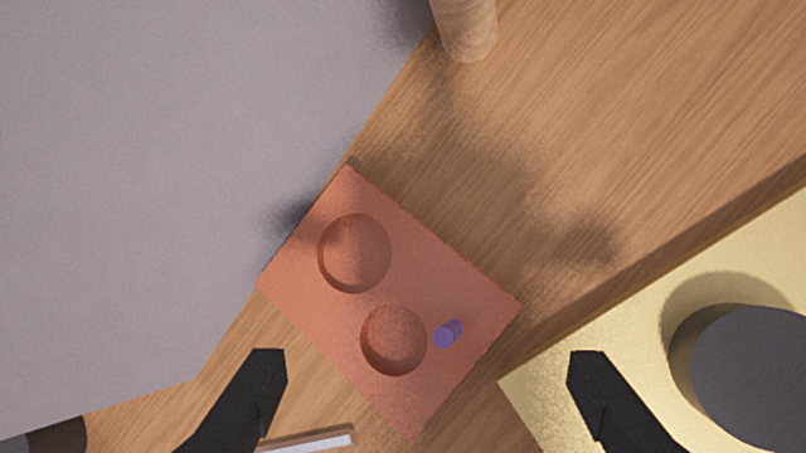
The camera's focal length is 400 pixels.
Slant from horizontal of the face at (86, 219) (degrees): 90
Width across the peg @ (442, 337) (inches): 0.3
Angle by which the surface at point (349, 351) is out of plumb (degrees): 90
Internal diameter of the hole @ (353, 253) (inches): 1.6
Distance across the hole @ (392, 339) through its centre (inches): 1.3
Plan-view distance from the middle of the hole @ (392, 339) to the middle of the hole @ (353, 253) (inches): 1.8
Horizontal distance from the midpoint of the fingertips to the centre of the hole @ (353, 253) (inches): 2.5
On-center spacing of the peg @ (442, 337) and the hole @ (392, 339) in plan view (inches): 1.2
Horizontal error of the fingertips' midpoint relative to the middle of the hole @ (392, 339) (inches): 1.2
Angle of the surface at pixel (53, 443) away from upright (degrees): 0
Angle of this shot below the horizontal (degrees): 73
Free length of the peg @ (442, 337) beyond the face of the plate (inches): 1.2
